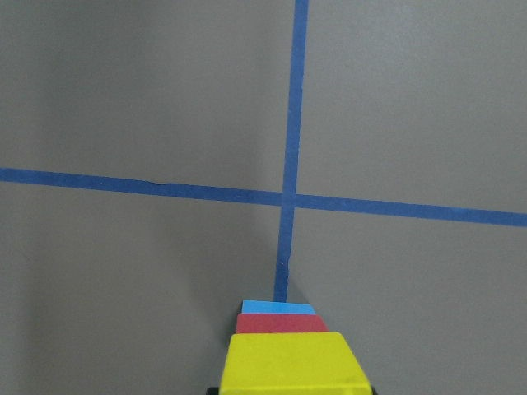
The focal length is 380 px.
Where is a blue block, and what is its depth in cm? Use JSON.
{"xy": [251, 306], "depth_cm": 27.1}
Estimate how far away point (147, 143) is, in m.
0.28
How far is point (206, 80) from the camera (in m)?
0.28
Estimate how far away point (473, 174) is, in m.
0.29
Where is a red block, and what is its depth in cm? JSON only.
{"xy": [249, 322], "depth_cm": 21.6}
